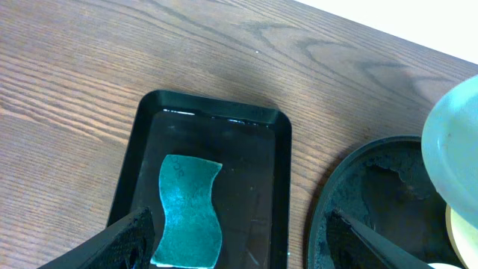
Input: If the gripper is at the image centre, which way, right or left, must it move in the image to reach the light blue plate near x=450, y=130?
Output: right
Input: To slide the light blue plate near x=450, y=130 away from the centre of the photo, which side of it should you push on, left or right?
Output: left
